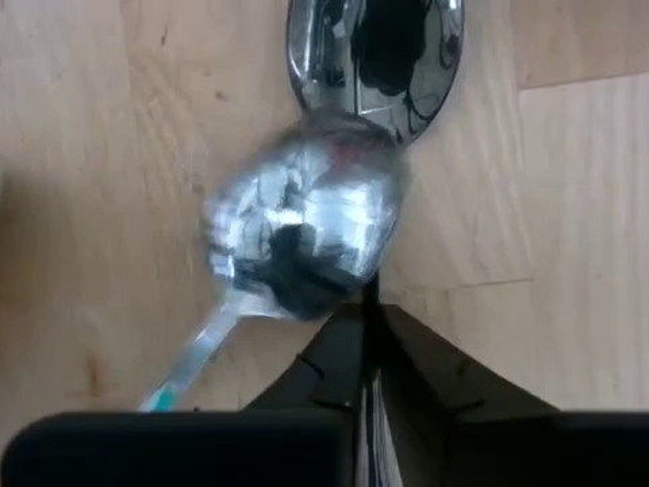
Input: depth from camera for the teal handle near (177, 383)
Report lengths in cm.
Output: 10.4
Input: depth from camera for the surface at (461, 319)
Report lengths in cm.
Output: 10.6
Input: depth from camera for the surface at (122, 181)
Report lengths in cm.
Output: 10.2
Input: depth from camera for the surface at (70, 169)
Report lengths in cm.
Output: 10.1
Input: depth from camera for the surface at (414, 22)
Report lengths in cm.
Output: 9.6
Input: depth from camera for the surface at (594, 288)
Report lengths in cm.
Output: 10.6
